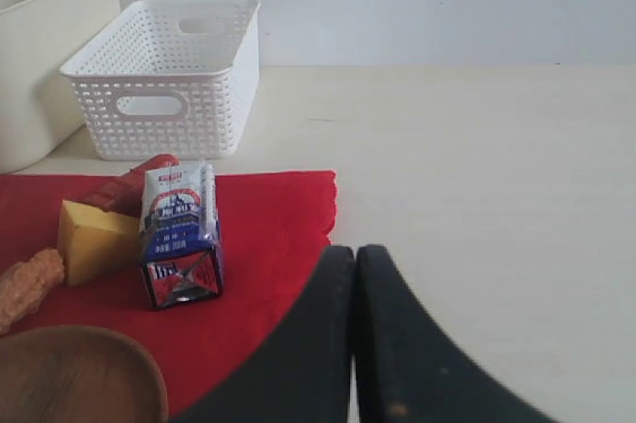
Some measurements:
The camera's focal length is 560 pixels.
[request] Gust hitting the cheese wedge at column 98, row 244 on its centre-facing side: would it move right or left in the photo?
[reply] Left
[request] Would the white lattice basket at column 164, row 80 have to move leftward in the picture to reach its centre?
[reply] No
[request] If the white lattice basket at column 164, row 80 is the target, which direction of camera turn would correct the aim, left or right?
[reply] Left
